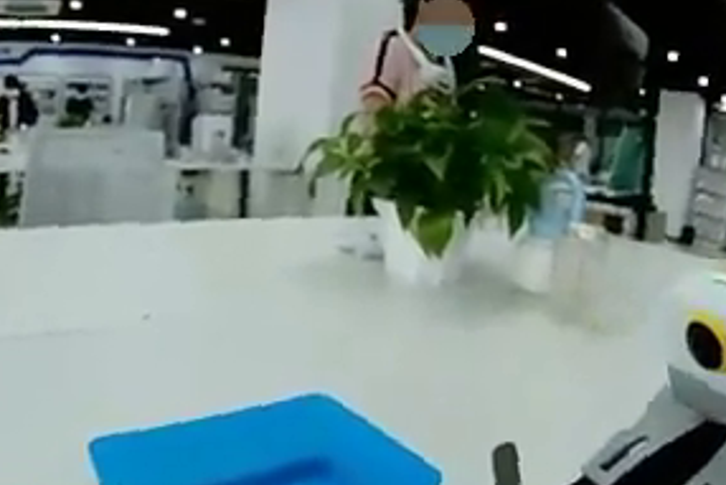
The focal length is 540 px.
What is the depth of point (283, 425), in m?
0.34
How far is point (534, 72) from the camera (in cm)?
480.4
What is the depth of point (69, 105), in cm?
449.9
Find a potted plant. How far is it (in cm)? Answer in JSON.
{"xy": [445, 161], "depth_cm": 73.7}
